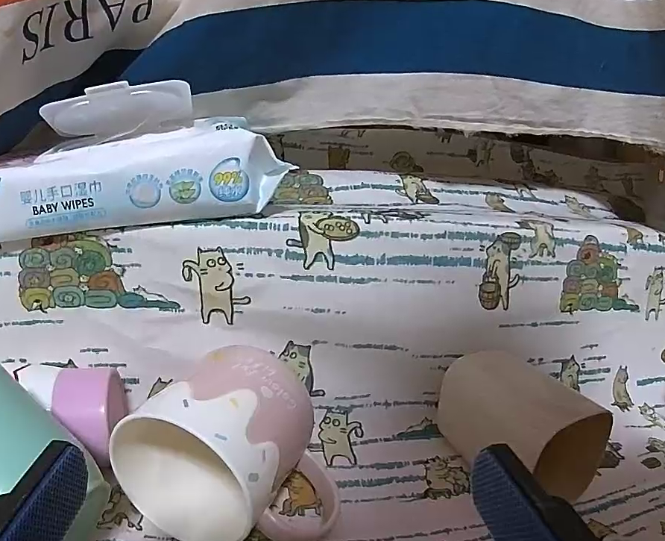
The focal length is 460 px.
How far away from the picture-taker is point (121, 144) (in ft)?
0.822

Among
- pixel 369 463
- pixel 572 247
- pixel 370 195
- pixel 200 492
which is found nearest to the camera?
pixel 200 492

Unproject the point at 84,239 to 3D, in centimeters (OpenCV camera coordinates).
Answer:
(-15.3, -2.2, 25.6)

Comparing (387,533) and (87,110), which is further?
(87,110)

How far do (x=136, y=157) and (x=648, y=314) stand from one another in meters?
0.444

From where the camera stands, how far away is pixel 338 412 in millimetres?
314

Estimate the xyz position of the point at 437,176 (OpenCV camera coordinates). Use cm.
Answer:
(10.1, -8.9, 42.2)

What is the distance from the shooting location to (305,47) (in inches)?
12.73

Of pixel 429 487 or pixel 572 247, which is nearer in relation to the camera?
pixel 429 487

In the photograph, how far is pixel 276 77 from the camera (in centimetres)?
33.3

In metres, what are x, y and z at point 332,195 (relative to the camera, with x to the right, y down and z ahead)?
(0.000, -0.061, 0.371)

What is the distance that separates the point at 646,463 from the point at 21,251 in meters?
0.462

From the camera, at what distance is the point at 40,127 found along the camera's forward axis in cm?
27.8

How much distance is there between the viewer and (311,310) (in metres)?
0.293

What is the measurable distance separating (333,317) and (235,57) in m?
0.202

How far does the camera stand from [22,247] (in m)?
0.244

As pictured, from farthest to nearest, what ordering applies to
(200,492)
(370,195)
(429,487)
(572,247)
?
(370,195) → (572,247) → (429,487) → (200,492)

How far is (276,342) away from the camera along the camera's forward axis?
0.298m

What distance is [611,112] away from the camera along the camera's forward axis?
0.358m

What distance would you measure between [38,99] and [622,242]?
18.35 inches

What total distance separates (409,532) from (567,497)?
0.349 feet

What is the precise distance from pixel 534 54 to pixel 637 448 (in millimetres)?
322

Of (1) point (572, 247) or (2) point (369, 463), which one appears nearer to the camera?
(2) point (369, 463)
